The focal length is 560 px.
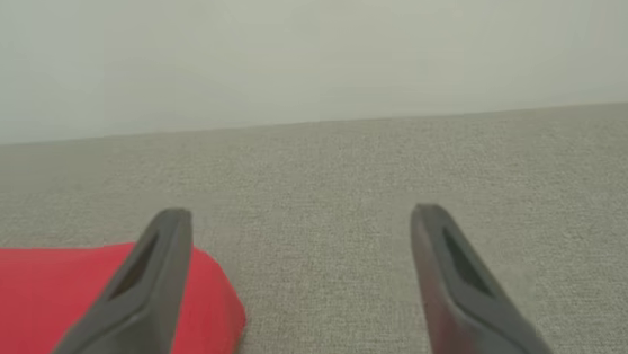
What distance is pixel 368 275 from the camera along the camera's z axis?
0.923 ft

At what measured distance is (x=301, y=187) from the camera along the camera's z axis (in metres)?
0.368

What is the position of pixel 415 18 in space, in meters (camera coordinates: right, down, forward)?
(0.105, -0.163, 0.577)

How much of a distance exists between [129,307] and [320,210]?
0.254 m

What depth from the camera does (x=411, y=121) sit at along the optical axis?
461 mm

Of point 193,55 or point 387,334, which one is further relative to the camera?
point 193,55

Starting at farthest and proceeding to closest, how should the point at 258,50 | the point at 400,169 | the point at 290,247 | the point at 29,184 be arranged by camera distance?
the point at 258,50 > the point at 29,184 > the point at 400,169 > the point at 290,247

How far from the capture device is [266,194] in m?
0.365

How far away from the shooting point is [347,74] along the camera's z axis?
0.611 meters

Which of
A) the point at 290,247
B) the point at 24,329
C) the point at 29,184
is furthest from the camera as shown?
the point at 29,184

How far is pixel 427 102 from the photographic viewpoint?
61.7 centimetres

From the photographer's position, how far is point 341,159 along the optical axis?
0.400m

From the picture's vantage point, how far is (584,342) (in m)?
0.233

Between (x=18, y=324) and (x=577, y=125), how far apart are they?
38.7 centimetres

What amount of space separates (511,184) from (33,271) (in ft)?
0.895

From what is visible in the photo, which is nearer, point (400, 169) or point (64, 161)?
point (400, 169)

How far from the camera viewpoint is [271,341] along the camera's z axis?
0.830 feet

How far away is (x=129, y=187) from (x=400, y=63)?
33.1 centimetres

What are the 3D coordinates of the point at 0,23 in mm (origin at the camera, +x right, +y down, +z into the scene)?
(-344, -169, 616)

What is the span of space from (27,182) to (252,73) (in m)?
0.277

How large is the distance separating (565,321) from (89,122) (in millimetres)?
581

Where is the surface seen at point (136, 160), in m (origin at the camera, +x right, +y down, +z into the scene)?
(-0.138, -0.013, 0.435)

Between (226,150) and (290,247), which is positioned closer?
(290,247)
